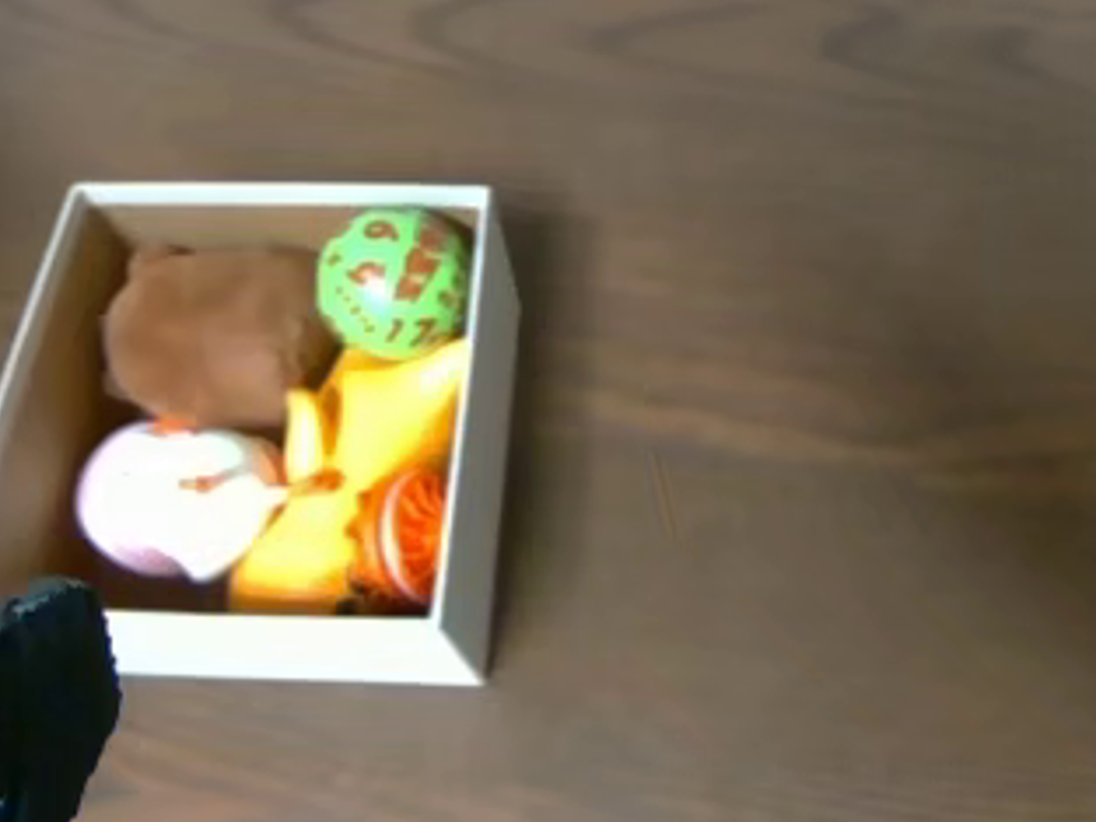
The camera sees the yellow toy at a depth of 470 mm.
The true width of the green ball is 62 mm.
In this image, the depth of the green ball is roughly 460 mm.
